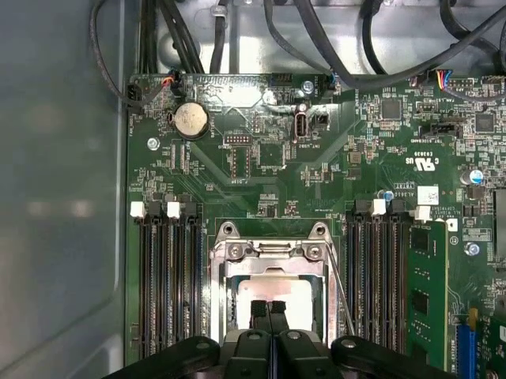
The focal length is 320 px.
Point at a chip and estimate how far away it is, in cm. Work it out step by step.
Pixel: (390, 106)
Edges: (390, 99), (390, 119)
Apparent size = 119 − 99 = 20 px
Actual size ≈ 1.3 cm
Distance = focal length × actual size ÷ apparent size = 320 × 1.3 ÷ 20 = 20.8 cm
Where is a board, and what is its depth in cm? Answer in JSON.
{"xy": [401, 146], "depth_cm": 19.2}
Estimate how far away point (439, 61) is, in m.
0.181
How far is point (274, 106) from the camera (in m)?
0.193
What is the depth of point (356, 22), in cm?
20.6
